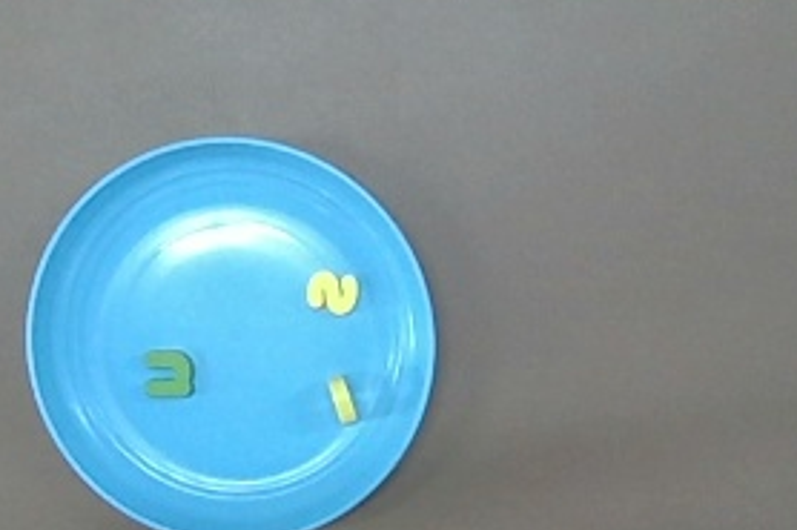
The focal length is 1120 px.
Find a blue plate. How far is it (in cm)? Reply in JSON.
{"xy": [227, 307], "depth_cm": 55.2}
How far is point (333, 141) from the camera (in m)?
0.54
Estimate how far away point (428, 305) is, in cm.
52.7
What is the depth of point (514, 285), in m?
0.55
